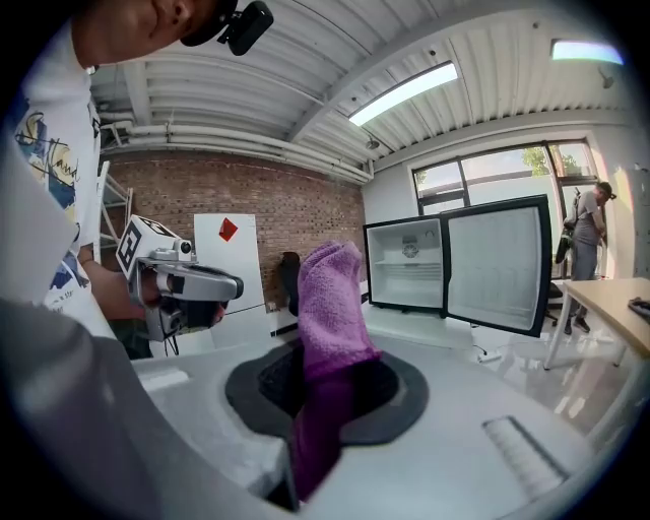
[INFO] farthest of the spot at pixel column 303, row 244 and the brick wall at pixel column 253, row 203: the spot at pixel column 303, row 244
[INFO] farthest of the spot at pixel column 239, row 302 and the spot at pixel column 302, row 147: the spot at pixel column 302, row 147
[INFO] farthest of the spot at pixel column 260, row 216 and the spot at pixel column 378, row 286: the spot at pixel column 260, row 216
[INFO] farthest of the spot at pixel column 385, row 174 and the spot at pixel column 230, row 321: the spot at pixel column 385, row 174
